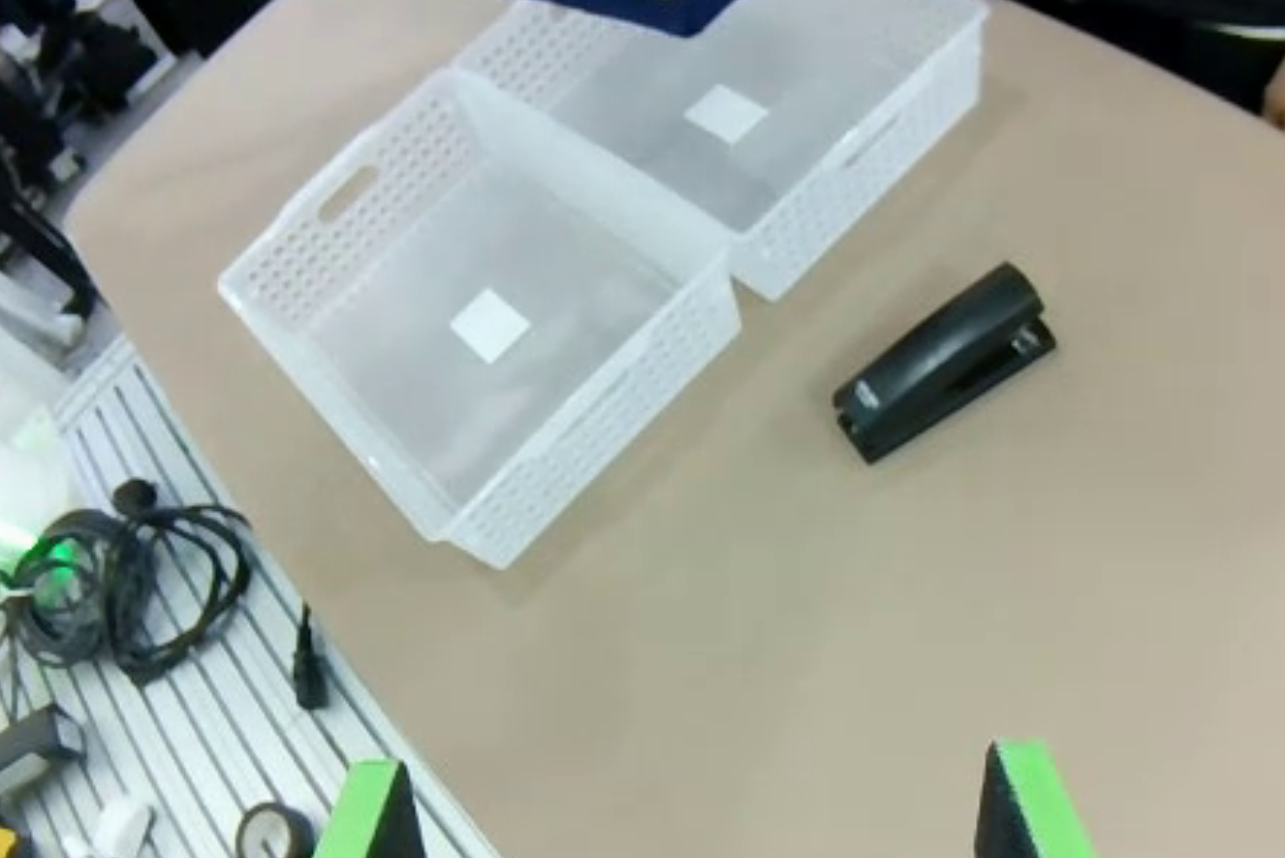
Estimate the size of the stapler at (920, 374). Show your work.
True size ≈ 11.6 cm
Endpoints: (841, 425), (1040, 298)
Apparent size = √((1040 - 841)² + (425 - 298)²) = 236 px
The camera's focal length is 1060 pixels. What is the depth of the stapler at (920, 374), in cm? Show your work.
Distance from the camera = focal length × true size / apparent size = 1060 × 11.6 / 236 = 52.1 cm
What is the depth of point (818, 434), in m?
0.55
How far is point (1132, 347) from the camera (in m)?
0.51
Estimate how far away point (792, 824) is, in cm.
46.4
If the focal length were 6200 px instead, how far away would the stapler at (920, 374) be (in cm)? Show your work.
Distance from the camera = focal length × true size / apparent size = 6200 × 11.6 / 236 = 304.7 cm
